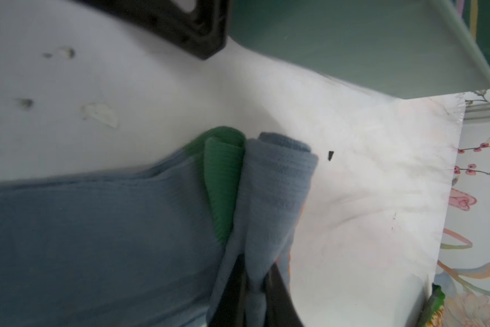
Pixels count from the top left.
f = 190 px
Q1. quick check: the socks at (109, 231) left or right of the tool tip
A1. Left, as far as I can tell.

Q2. From where this photo was taken, how far away is the socks at (109, 231)? A rough figure will do.
A2. The camera is 79 millimetres from the socks at (109, 231).

Q3. In the end effector frame, what up/down move lines me up with the socks at (109, 231)? A rough figure will do.
A3. Moving 26 millimetres up aligns it.

